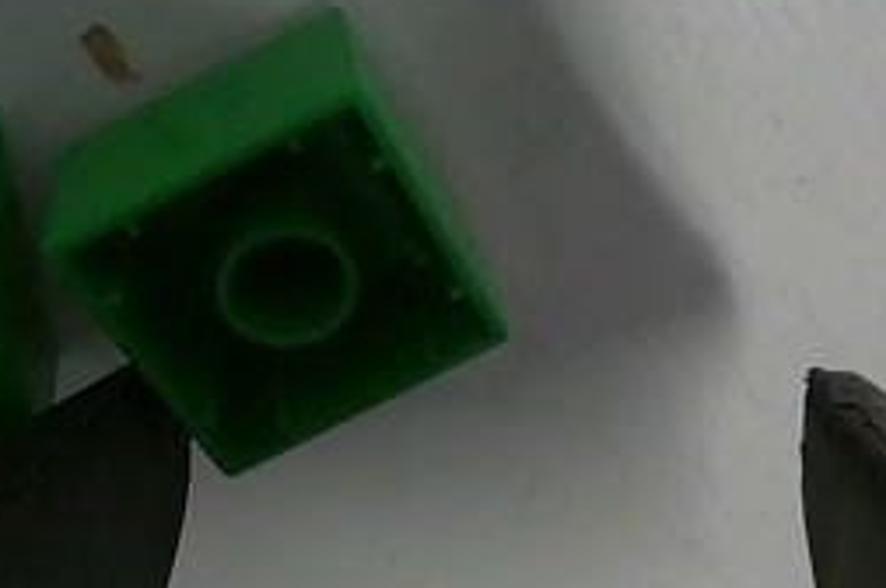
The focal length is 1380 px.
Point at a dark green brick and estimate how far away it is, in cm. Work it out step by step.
Pixel: (257, 232)
Opposite edges: (178, 92), (346, 419)
Apparent size = sqrt((346 - 178)**2 + (419 - 92)**2) = 368 px
Physical size ~ 3.6 cm
Distance from the camera = focal length * physical size / apparent size = 1380 * 3.6 / 368 = 13.5 cm
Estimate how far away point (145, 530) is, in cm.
13.5
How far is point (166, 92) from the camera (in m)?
0.137
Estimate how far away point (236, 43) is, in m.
0.137
